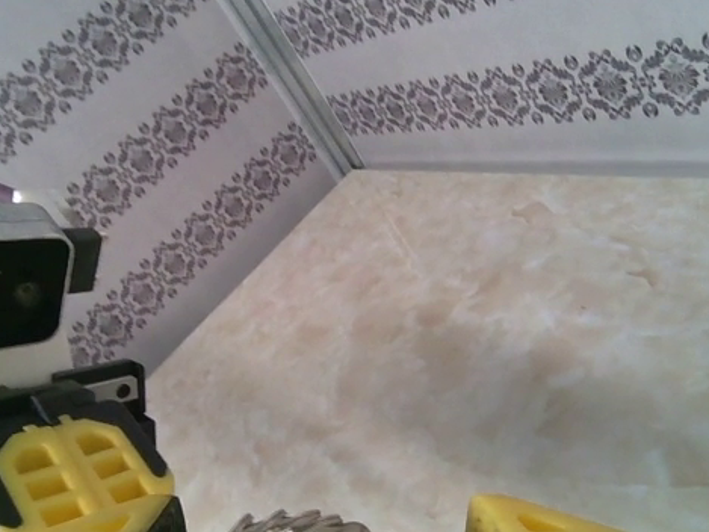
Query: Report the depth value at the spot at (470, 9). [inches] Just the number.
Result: 23.5
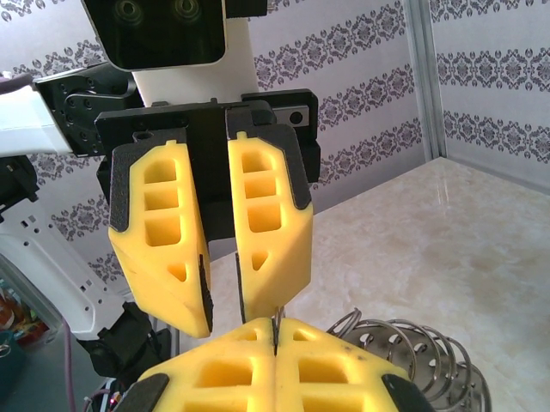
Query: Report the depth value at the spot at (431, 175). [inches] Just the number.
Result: 30.8
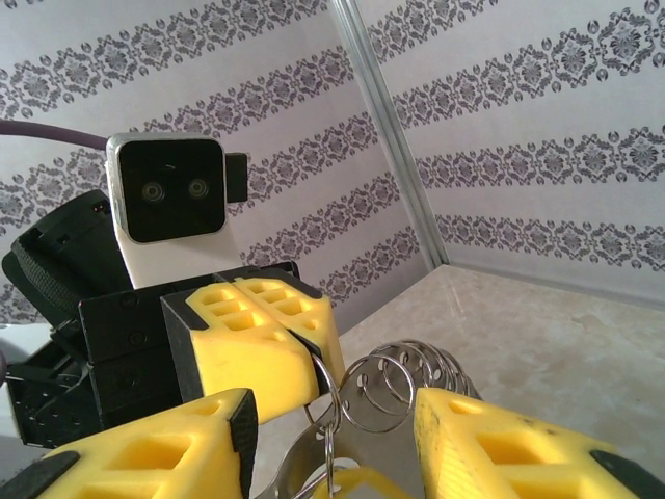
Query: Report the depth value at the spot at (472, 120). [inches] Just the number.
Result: 27.2
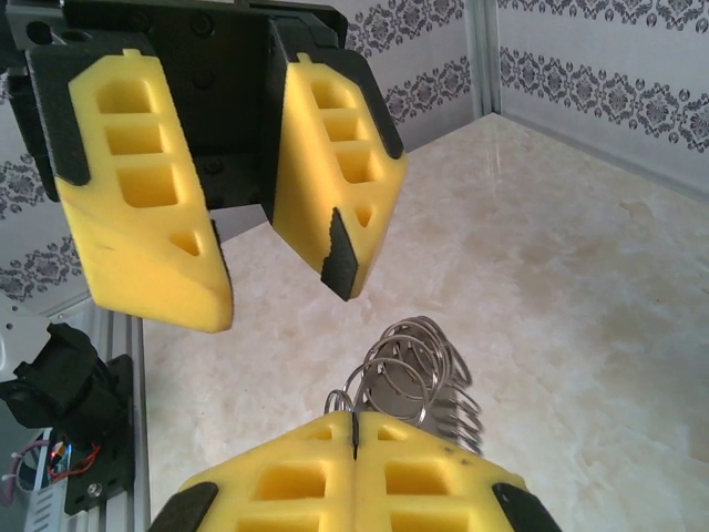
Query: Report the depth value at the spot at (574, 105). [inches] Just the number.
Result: 26.6
